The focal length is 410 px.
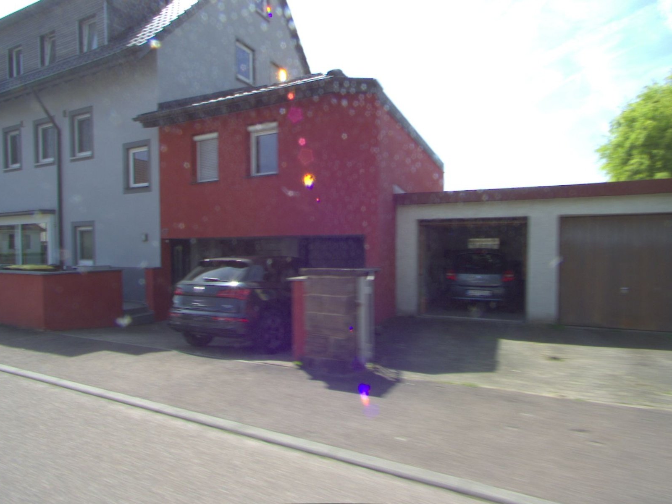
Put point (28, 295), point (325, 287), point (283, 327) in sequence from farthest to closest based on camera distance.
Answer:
point (28, 295) > point (283, 327) > point (325, 287)

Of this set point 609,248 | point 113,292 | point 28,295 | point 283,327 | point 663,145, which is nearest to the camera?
point 283,327

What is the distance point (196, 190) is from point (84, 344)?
4573 millimetres

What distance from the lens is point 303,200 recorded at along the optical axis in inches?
352

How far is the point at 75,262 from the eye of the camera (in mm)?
12716

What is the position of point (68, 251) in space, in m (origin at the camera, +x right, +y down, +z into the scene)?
(-8.41, -0.01, 12.84)

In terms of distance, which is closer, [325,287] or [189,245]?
[325,287]

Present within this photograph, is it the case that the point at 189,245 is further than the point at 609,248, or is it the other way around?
the point at 189,245

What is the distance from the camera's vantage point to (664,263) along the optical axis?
7654 mm

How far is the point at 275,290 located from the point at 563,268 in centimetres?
571

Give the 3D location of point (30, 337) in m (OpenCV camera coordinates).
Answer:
(-5.78, 1.56, 7.71)

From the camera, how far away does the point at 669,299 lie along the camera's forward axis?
7.61m

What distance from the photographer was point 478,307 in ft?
35.1

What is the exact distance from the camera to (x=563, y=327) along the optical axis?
8.02 meters

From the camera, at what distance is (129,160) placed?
38.2 feet

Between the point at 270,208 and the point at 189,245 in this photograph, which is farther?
the point at 189,245

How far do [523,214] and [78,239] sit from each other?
1255cm

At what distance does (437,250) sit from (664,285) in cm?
604

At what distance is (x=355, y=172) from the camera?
8381mm

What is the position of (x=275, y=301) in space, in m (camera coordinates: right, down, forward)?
(-1.01, 0.81, 6.89)

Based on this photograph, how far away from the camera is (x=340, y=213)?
28.1 ft

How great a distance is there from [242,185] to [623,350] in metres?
8.03

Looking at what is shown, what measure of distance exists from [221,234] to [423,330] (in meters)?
5.29
